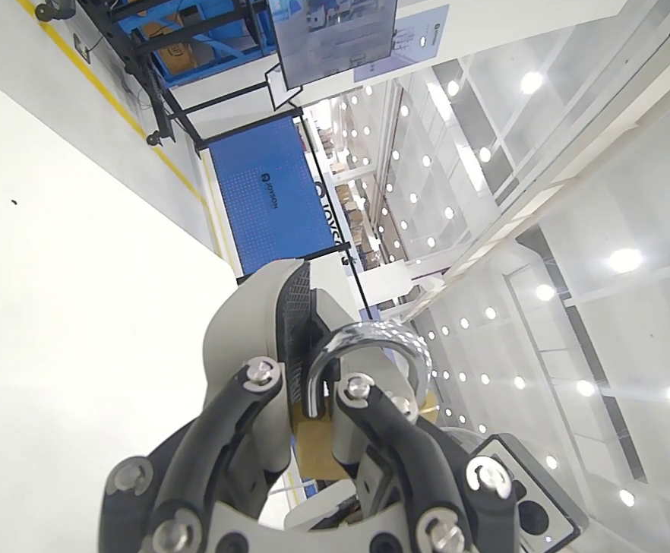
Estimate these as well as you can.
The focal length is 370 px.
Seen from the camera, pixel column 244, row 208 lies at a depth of three hundred fifty-three centimetres.
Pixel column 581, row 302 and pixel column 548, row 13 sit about three hundred ninety-eight centimetres from each other.
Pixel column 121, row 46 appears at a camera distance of two hundred seven centimetres.
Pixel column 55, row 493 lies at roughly nineteen centimetres from the camera.
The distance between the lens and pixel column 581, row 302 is five hundred forty-nine centimetres.
